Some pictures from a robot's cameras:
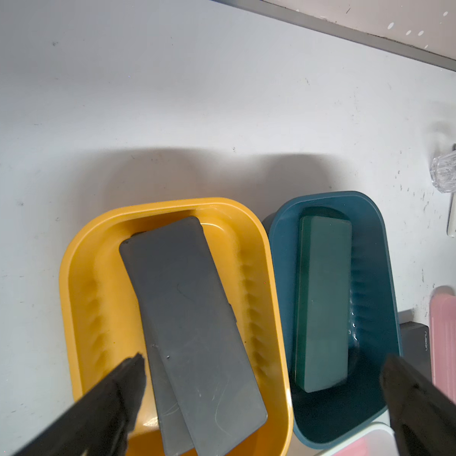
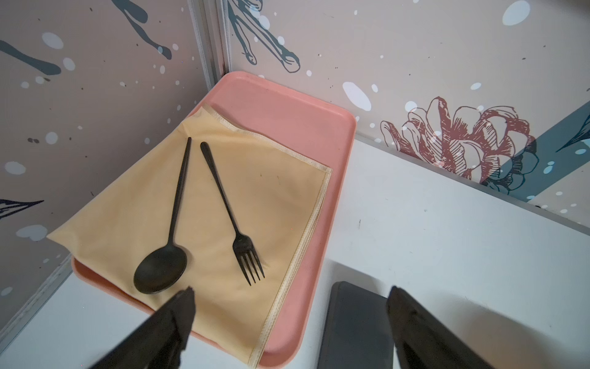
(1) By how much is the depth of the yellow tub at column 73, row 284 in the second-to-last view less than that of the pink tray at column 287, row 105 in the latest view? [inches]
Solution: 8.3 in
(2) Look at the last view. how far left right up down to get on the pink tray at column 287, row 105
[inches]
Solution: left: 0.3 in / up: 1.1 in
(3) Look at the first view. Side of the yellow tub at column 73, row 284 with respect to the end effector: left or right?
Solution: left
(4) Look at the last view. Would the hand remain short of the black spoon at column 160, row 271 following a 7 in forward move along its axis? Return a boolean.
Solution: false
